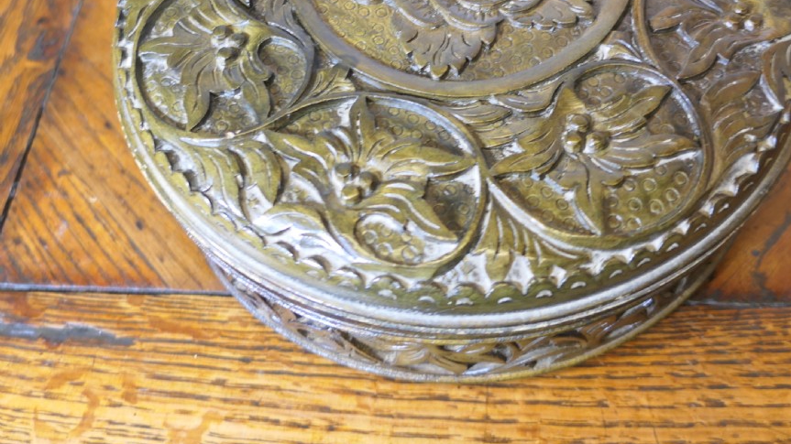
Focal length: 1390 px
camera range to the carved leaf seen at x=441, y=45	48.6 centimeters
straight-line distance the round carved box seen at x=461, y=68 to the carved leaf seen at x=441, y=45	1.2 centimeters
the round carved box distance from lens	48.1 centimeters
